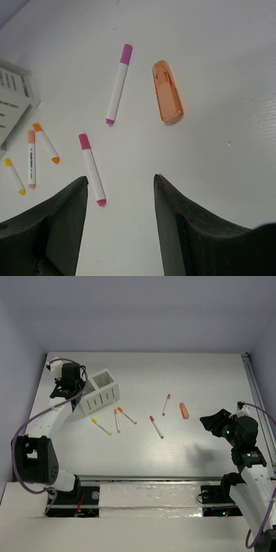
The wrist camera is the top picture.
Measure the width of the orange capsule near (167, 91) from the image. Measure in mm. Somewhere near 25 mm.
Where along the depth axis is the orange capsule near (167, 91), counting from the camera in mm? 289 mm, roughly.
